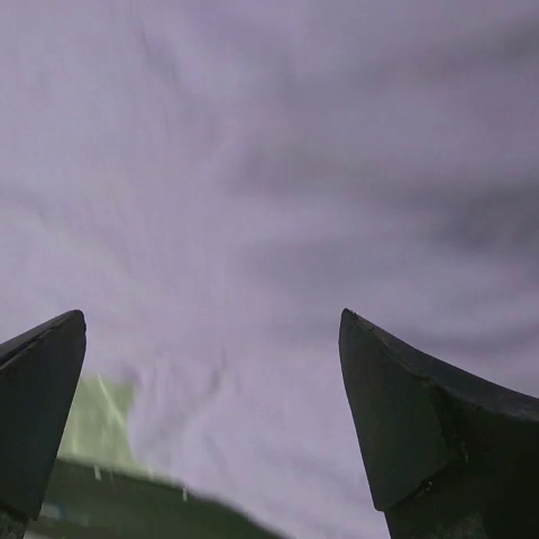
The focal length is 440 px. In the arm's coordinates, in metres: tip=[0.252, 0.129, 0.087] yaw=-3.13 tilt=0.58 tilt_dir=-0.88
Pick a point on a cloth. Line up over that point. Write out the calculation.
Cloth: at (210, 176)
Spot straight below the gripper: (275, 245)
Error right in the picture ≈ -0.032 m
Error up in the picture ≈ 0.030 m
Picture right, in the arm's axes = (cos(yaw), sin(yaw)) = (cos(-3.13), sin(-3.13)) = (-1.000, -0.012)
Picture up, in the arm's axes = (-sin(yaw), cos(yaw)) = (0.012, -1.000)
Move = error right · picture right + error up · picture up = -0.032 · (-1.000, -0.012) + 0.030 · (0.012, -1.000) = (0.032, -0.030) m
Target = tip + move = (0.252, 0.129) + (0.032, -0.030) = (0.284, 0.099) m
Distance to move = √(0.032² + (-0.030)²) = 0.044 m
Lined up already (within 0.02 m)? 0.044 ≥ 0.02, so no
